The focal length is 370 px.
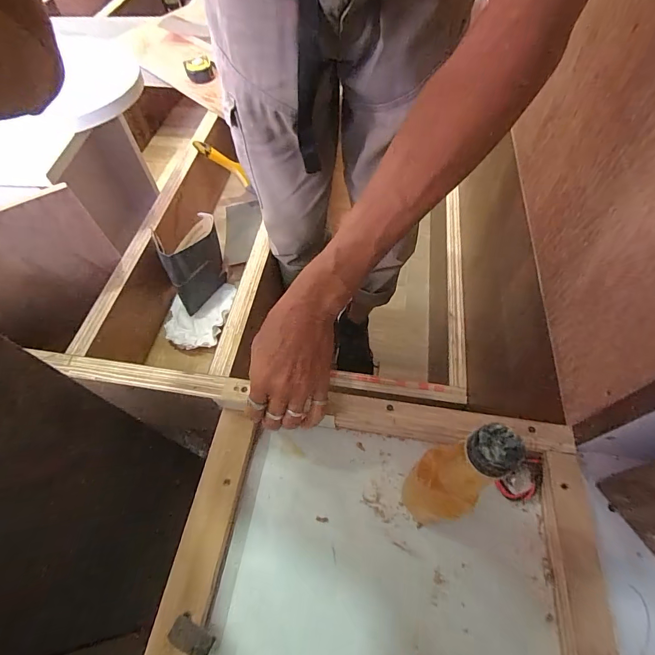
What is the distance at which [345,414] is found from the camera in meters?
0.41

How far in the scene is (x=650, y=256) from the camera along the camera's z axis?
12.70 inches

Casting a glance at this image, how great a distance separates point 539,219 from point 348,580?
0.54 m

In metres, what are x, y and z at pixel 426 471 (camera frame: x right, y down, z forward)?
(0.083, 0.120, 0.311)

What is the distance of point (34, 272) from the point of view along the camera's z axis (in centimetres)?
64.2

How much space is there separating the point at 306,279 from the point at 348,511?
0.24 metres

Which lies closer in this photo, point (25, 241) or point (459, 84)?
point (459, 84)

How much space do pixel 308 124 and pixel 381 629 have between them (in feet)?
1.83

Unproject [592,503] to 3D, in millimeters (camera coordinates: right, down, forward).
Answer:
(263, 175, 370)

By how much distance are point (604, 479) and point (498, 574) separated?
0.464 feet

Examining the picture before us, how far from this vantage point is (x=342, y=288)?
1.114ft

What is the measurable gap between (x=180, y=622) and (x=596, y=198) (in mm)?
590

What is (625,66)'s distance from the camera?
39.6 cm

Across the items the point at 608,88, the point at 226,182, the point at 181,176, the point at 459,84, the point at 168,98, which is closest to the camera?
the point at 459,84

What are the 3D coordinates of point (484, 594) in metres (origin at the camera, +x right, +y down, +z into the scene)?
(0.148, 0.251, 0.349)

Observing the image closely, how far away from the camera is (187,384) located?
0.57 m

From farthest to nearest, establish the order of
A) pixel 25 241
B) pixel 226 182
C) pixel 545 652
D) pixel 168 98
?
pixel 168 98 → pixel 226 182 → pixel 25 241 → pixel 545 652

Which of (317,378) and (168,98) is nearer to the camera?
(317,378)

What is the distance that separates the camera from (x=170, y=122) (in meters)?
1.23

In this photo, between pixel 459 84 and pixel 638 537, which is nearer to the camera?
pixel 459 84

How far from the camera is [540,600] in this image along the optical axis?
1.146 ft

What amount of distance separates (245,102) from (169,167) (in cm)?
84.8

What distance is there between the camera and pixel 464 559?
0.36 metres
